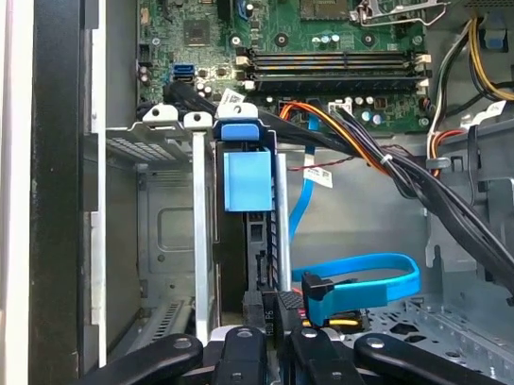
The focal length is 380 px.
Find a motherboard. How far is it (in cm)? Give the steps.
Location: (249, 14)
Endpoints: (139, 33), (424, 33)
Apparent size = 424 − 139 = 285 px
True size ≈ 24.3 cm
Distance from the camera = focal length × true size ÷ apparent size = 380 × 24.3 ÷ 285 = 32.4 cm
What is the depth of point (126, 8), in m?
0.274
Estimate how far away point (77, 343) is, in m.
0.140
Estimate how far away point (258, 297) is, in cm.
15.3
